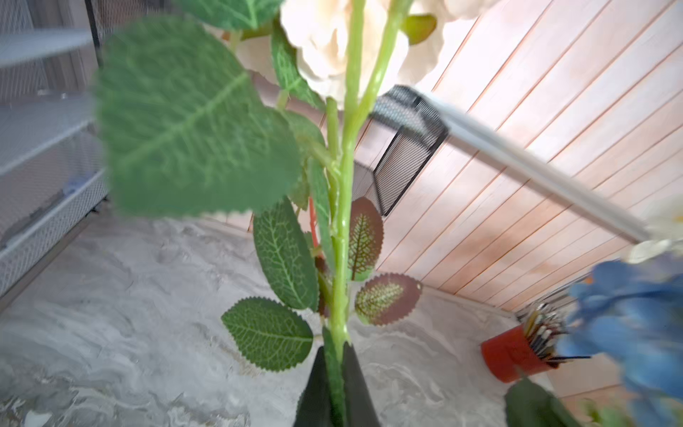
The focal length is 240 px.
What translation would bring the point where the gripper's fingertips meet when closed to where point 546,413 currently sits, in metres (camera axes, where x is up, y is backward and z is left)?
(-0.132, -0.149, -0.217)

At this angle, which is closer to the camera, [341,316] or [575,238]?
[341,316]

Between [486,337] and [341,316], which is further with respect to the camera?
[486,337]

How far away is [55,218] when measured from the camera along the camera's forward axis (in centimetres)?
26.8

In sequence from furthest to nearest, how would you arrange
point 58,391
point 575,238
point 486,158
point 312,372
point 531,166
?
point 575,238 > point 486,158 > point 531,166 > point 58,391 > point 312,372

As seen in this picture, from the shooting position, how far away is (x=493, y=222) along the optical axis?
554mm

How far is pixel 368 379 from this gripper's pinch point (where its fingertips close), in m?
0.417

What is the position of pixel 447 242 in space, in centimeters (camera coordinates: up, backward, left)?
(-5.1, -59.5, -28.1)

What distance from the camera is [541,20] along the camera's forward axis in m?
0.322

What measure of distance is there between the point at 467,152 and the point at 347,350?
46.2 cm

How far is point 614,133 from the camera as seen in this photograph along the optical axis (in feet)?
1.378

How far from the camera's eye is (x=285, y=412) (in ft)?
1.171

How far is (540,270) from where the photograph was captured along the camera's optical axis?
0.664 metres

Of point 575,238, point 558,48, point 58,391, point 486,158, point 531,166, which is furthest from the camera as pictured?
point 575,238

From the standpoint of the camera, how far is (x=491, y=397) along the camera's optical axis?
1.739 feet

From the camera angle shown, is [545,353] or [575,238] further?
[575,238]

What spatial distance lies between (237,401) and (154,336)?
149 millimetres

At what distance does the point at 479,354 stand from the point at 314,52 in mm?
735

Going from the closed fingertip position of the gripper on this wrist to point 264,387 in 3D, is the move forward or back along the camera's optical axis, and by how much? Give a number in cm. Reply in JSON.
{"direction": "forward", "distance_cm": 27.1}

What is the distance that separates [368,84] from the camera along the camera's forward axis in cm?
7.6

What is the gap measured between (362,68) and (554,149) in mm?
545

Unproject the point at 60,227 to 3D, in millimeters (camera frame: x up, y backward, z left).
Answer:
(-7, -267, 307)

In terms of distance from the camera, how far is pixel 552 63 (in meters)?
0.354

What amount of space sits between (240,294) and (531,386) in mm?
429

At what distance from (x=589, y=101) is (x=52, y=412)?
2.734 ft

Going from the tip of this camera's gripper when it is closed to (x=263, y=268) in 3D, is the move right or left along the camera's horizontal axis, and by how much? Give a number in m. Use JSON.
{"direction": "left", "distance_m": 0.027}

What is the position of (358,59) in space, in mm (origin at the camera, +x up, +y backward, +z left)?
(46, -73, -7)
